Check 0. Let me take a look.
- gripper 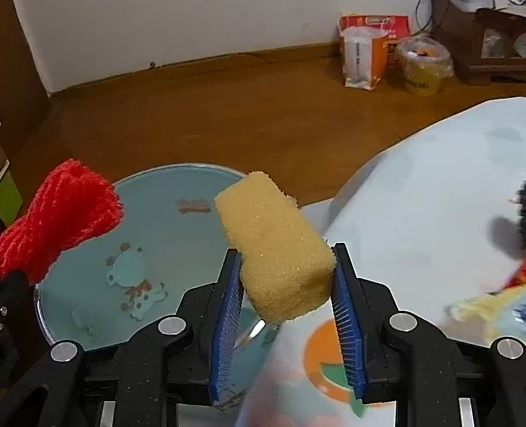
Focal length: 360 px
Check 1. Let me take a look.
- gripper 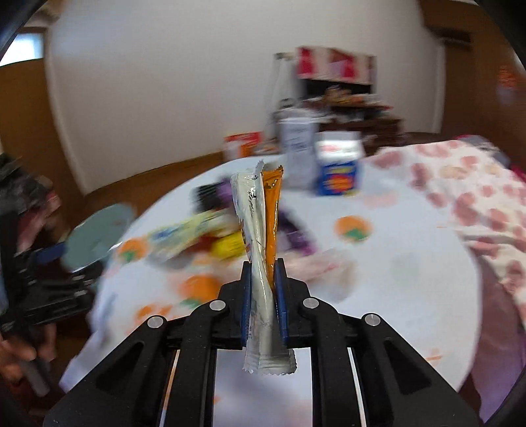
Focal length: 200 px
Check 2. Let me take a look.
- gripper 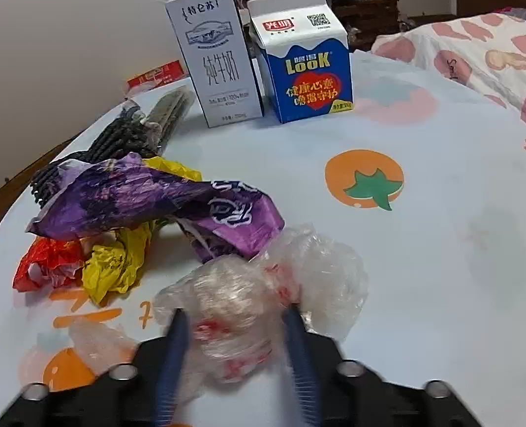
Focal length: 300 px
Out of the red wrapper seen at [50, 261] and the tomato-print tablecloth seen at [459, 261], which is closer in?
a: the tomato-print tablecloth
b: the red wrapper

a

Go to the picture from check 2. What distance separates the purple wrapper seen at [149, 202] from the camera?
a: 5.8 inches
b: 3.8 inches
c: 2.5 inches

a

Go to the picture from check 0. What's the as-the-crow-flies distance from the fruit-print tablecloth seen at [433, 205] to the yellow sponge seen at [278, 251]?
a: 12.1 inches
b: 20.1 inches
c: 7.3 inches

c

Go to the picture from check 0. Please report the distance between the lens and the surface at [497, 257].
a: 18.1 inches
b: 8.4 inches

b

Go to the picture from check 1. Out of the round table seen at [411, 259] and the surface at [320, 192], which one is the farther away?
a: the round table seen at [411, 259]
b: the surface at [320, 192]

b

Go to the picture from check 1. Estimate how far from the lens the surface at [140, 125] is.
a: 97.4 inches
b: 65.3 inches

b

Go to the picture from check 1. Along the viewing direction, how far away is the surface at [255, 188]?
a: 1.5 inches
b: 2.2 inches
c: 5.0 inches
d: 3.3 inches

c

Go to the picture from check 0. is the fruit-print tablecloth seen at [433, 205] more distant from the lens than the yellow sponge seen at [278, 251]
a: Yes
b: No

a

